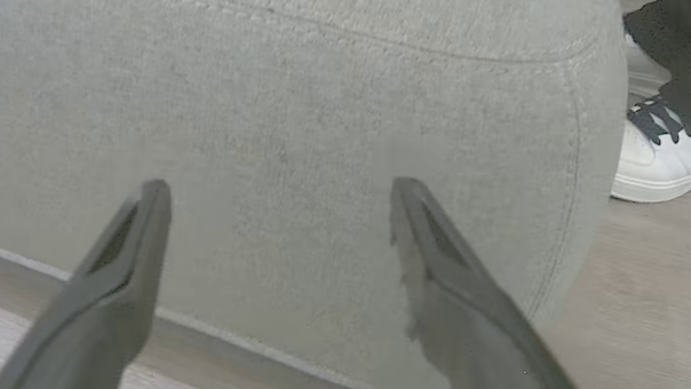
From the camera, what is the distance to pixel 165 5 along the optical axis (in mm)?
238

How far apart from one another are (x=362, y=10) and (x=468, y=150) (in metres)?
0.076

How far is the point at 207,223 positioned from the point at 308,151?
7.7 cm

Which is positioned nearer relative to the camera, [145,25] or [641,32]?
[145,25]

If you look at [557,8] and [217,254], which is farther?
[217,254]

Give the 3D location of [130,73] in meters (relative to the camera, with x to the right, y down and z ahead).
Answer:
(-0.100, -0.056, 0.251)

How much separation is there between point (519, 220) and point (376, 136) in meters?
0.079

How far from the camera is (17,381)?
6.9 cm

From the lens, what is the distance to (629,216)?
2.262ft

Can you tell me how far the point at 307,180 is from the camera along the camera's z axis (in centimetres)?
26.2

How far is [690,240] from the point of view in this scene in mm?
673

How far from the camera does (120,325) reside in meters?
0.086

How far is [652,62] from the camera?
0.801 metres

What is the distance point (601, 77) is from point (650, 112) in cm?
51.1

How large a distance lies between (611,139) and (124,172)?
0.793 feet

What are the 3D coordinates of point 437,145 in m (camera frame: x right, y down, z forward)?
(0.039, -0.021, 0.246)

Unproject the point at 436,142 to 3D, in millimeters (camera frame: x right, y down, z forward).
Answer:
(39, -23, 246)

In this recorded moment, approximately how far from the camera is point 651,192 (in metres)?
0.696

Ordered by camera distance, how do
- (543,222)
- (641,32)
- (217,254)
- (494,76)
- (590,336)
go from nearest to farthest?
(494,76) < (543,222) < (217,254) < (590,336) < (641,32)

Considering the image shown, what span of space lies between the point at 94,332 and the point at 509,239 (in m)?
0.225

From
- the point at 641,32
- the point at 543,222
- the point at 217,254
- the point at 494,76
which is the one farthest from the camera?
the point at 641,32

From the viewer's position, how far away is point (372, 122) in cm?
24.3

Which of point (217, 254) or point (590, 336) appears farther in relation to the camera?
point (590, 336)
